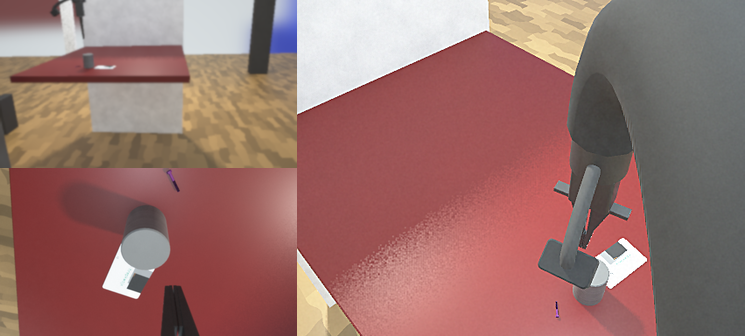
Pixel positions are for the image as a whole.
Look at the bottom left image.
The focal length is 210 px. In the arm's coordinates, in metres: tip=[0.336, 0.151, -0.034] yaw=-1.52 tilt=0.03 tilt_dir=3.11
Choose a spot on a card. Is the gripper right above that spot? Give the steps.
Card: at (126, 278)
Going straight down, the gripper lands at: (166, 239)
Offset right in the image ≈ -0.048 m
Offset up in the image ≈ -0.094 m
Image right, in the arm's axes = (cos(yaw), sin(yaw)) = (cos(-1.52), sin(-1.52)) = (0.051, -0.999)
Image up, in the arm's axes = (-sin(yaw), cos(yaw)) = (0.999, 0.051)
Move = offset right × image right + offset up × image up = -0.048 × (0.051, -0.999) + (-0.094) × (0.999, 0.051) = (-0.096, 0.043) m
Target = tip + move = (0.336, 0.151) + (-0.096, 0.043) = (0.240, 0.194) m
Distance to move = √((-0.096)² + 0.043²) = 0.105 m
Lined up (within 0.02 m)? 0.105 ≥ 0.02, so no
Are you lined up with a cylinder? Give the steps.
Cylinder: at (145, 238)
Going straight down, the gripper lands at: (166, 239)
Offset right in the image ≈ -0.019 m
Offset up in the image ≈ 0.001 m
Image right, in the arm's axes = (cos(yaw), sin(yaw)) = (cos(-1.52), sin(-1.52)) = (0.051, -0.999)
Image up, in the arm's axes = (-sin(yaw), cos(yaw)) = (0.999, 0.051)
Move = offset right × image right + offset up × image up = -0.019 × (0.051, -0.999) + 0.001 × (0.999, 0.051) = (0.000, 0.019) m
Target = tip + move = (0.336, 0.151) + (0.000, 0.019) = (0.336, 0.170) m
Distance to move = √(0.000² + 0.019²) = 0.019 m
Lined up (within 0.02 m)? 0.019 < 0.02, so yes
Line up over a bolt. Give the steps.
Bolt: at (173, 180)
Going straight down, the gripper lands at: (166, 239)
Offset right in the image ≈ 0.009 m
Offset up in the image ≈ 0.039 m
Image right, in the arm's axes = (cos(yaw), sin(yaw)) = (cos(-1.52), sin(-1.52)) = (0.051, -0.999)
Image up, in the arm's axes = (-sin(yaw), cos(yaw)) = (0.999, 0.051)
Move = offset right × image right + offset up × image up = 0.009 × (0.051, -0.999) + 0.039 × (0.999, 0.051) = (0.039, -0.007) m
Target = tip + move = (0.336, 0.151) + (0.039, -0.007) = (0.375, 0.144) m
Distance to move = √(0.039² + (-0.007)²) = 0.040 m
Lined up before the move (within 0.02 m)? 0.040 ≥ 0.02, so no
